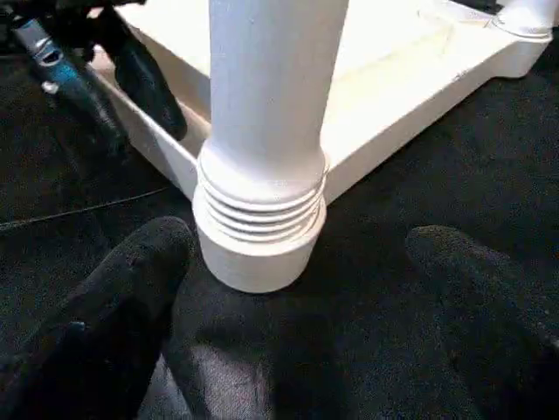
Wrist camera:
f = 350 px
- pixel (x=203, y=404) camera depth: 5.7 inches
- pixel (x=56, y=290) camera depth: 6.5 inches
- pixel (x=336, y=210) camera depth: 8.7 inches
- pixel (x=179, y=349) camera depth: 6.2 inches
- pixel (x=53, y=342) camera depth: 2.4 inches
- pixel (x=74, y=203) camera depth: 8.0 inches
